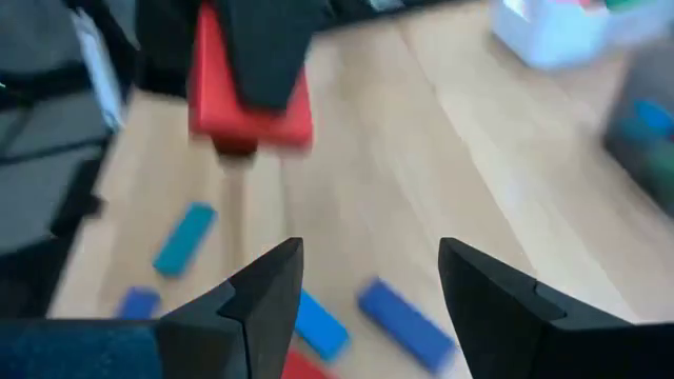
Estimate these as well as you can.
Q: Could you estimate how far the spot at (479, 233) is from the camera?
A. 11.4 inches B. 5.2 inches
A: A. 11.4 inches
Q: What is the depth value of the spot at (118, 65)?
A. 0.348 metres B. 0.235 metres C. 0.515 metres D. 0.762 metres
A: C. 0.515 metres
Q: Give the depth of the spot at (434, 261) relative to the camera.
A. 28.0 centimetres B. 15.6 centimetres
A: A. 28.0 centimetres
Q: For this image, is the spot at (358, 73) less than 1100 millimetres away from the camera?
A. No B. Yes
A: B. Yes
